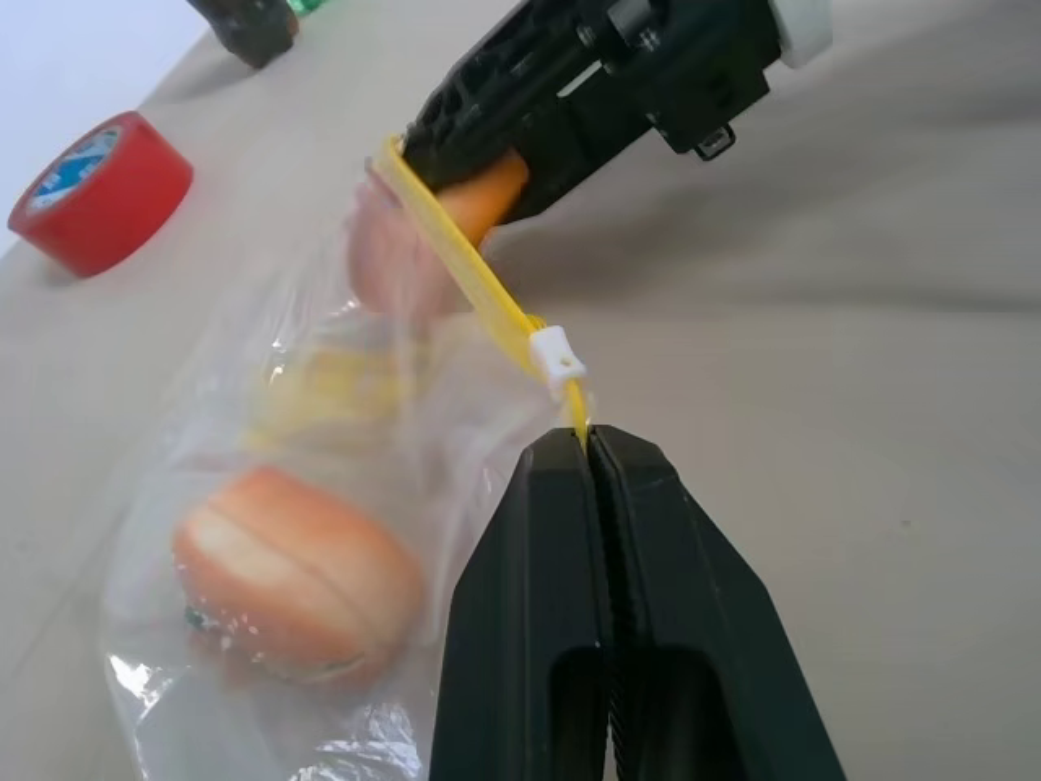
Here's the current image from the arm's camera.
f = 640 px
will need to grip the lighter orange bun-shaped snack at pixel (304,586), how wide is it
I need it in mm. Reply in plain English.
The estimated width of the lighter orange bun-shaped snack at pixel (304,586) is 45 mm.
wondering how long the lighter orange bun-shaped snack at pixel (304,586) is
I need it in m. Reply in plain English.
Lengthwise, the lighter orange bun-shaped snack at pixel (304,586) comes in at around 0.063 m.
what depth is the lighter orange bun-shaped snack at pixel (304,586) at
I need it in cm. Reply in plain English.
Seen from the camera, the lighter orange bun-shaped snack at pixel (304,586) lies at a depth of 15.3 cm.
